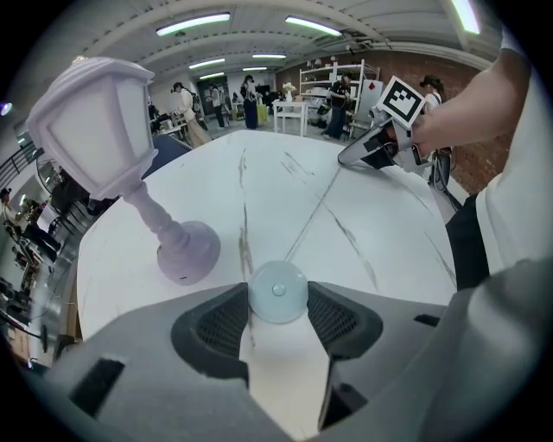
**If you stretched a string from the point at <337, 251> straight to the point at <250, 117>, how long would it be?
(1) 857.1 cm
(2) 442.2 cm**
(2) 442.2 cm

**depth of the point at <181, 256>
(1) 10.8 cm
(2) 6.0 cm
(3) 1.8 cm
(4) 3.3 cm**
(1) 10.8 cm

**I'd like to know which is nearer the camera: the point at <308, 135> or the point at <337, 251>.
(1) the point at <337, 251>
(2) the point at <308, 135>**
(1) the point at <337, 251>

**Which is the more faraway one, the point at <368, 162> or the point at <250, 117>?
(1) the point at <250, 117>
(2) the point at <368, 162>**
(1) the point at <250, 117>

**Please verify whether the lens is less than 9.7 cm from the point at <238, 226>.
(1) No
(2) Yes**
(1) No

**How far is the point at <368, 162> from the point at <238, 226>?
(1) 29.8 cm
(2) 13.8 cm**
(1) 29.8 cm

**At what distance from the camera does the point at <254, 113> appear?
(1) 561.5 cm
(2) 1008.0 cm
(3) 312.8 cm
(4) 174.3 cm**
(3) 312.8 cm

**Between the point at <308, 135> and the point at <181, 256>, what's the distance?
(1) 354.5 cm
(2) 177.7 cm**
(1) 354.5 cm

